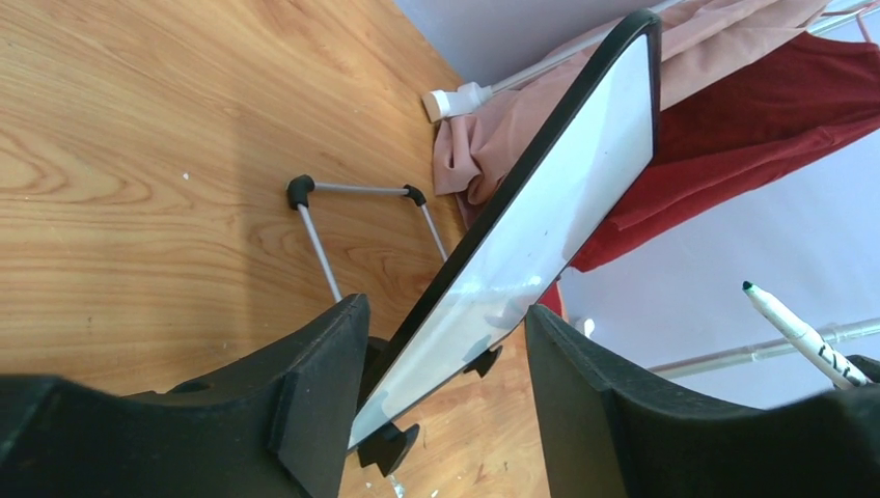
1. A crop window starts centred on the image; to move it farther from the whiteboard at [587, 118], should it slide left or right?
left
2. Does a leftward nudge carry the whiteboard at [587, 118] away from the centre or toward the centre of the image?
toward the centre
